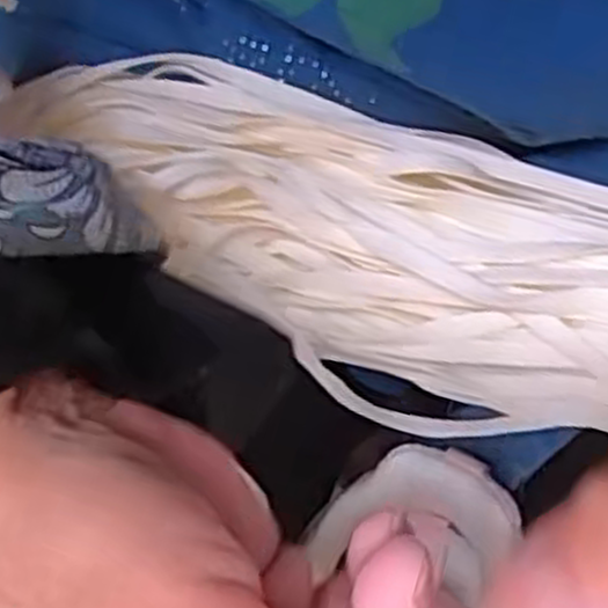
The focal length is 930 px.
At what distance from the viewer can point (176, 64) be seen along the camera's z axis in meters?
0.335

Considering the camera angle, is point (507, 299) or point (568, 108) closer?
point (568, 108)

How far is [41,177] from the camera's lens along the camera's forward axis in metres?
0.220

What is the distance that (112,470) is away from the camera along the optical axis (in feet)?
0.545

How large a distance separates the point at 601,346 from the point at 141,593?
0.188m

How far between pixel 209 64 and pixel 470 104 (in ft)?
0.338

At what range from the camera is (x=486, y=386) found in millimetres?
320

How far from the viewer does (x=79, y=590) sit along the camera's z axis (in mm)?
153

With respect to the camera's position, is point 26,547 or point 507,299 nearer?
point 26,547

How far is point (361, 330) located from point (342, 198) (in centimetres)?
4.8

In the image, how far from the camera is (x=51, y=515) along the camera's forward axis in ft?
0.516

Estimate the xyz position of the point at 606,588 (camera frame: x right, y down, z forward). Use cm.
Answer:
(4.4, 4.1, 13.3)

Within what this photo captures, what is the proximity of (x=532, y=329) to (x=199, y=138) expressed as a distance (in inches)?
5.14

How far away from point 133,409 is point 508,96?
0.147m

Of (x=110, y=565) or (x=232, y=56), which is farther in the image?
(x=232, y=56)

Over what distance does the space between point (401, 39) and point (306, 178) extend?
6.4cm

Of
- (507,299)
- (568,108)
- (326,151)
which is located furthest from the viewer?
(326,151)

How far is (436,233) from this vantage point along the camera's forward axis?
309mm

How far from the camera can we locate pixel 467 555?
0.332 metres

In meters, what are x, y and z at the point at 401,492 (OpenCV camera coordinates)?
(0.035, 0.067, 0.331)

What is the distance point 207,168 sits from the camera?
30.4 centimetres

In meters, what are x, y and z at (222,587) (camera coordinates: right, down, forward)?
(-0.013, 0.046, 0.157)

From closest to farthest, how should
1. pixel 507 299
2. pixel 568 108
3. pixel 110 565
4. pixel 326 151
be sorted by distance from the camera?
pixel 110 565 → pixel 568 108 → pixel 507 299 → pixel 326 151
